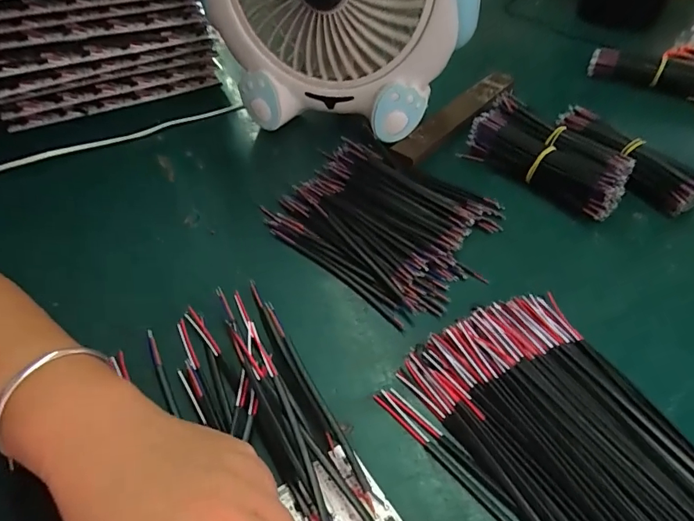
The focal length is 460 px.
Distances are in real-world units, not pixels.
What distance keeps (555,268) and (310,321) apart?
0.203 metres

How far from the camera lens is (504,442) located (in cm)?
26.9

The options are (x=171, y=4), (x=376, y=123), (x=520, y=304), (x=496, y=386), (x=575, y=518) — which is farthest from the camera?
(x=171, y=4)

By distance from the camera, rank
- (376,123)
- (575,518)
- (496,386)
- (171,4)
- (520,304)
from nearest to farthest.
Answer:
(575,518) < (496,386) < (520,304) < (376,123) < (171,4)

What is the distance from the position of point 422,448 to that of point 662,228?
0.958 ft

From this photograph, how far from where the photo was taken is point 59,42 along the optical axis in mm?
481

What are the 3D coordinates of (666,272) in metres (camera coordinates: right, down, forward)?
(0.250, 0.009, 0.357)

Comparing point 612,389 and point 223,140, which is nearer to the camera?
point 612,389

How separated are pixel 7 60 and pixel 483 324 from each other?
0.524m

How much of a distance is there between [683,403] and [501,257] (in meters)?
0.153

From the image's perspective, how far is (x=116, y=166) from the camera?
467 mm

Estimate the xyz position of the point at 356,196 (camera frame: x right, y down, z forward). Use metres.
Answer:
(0.009, -0.057, 0.409)

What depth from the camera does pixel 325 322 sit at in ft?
1.117

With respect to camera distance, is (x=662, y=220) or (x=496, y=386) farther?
(x=662, y=220)

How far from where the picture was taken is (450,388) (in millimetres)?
291

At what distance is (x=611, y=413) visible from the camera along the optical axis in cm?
27.0

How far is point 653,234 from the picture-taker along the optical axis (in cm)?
38.9

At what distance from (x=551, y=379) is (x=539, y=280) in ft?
0.343

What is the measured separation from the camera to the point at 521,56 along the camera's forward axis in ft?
1.961

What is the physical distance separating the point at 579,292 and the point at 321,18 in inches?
12.46

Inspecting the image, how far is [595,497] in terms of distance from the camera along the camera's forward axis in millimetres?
243

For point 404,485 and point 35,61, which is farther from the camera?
point 35,61

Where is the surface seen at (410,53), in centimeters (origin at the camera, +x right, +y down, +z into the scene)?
(5.7, -18.6, 41.2)
